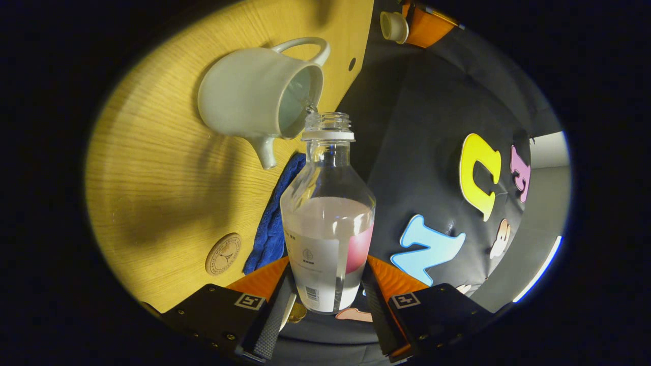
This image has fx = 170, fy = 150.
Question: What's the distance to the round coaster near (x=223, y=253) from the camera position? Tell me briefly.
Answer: Depth: 22.0 cm.

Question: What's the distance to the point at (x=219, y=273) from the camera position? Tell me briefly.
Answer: Depth: 22.4 cm.

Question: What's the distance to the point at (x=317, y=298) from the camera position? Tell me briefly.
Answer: Depth: 9.3 cm.

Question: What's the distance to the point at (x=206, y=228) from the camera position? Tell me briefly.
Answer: Depth: 16.8 cm.

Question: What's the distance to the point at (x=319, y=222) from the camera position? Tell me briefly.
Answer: Depth: 7.3 cm.

